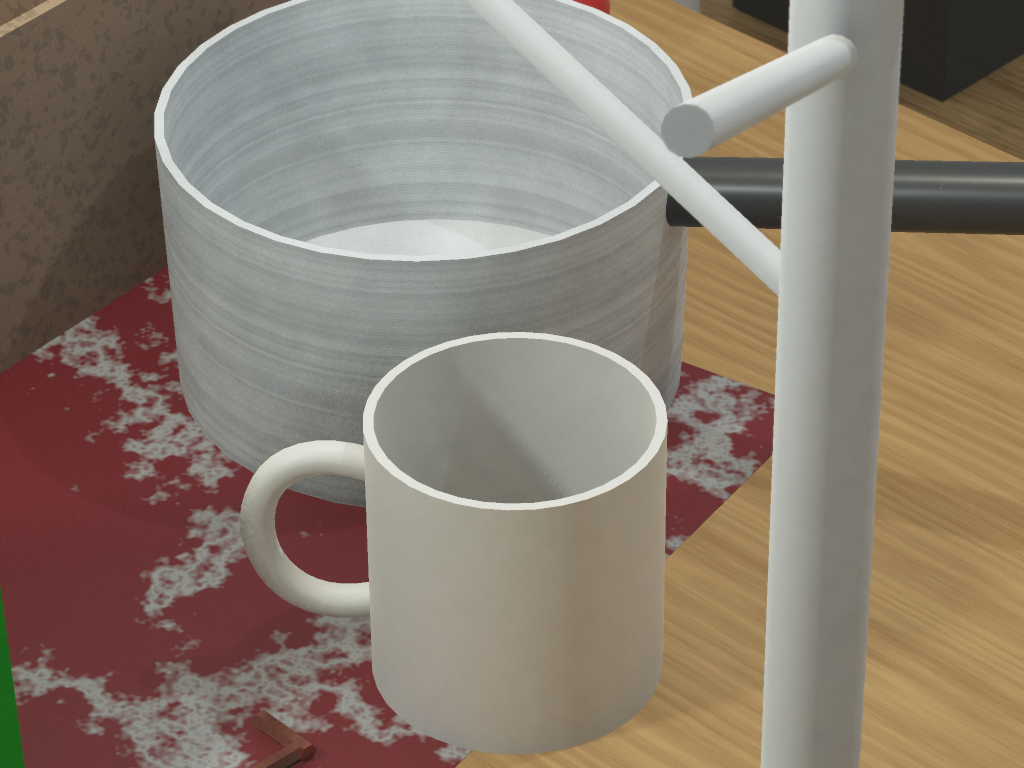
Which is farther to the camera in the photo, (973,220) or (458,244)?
(458,244)

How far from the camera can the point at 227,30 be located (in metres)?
1.245

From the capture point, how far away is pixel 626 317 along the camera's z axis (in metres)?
1.179

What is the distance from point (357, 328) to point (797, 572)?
0.388 m

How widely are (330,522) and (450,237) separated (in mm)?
159

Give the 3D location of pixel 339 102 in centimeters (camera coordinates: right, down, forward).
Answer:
(-5.8, -9.5, 128.6)

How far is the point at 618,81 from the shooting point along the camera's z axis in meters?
1.256

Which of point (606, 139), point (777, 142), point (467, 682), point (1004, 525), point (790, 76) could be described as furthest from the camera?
point (777, 142)

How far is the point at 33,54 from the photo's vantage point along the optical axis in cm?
120.8

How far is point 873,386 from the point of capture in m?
0.757

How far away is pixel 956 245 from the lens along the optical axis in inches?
51.60

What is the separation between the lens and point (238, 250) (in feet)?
3.789

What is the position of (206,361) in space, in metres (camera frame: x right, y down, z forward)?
(-0.096, -0.007, 1.201)

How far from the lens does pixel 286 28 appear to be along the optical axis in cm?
126.1

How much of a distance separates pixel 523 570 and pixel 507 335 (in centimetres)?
8.7

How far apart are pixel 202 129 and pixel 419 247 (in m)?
0.098

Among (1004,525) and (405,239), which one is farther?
(405,239)

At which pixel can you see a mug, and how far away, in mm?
[491,578], 1059 mm
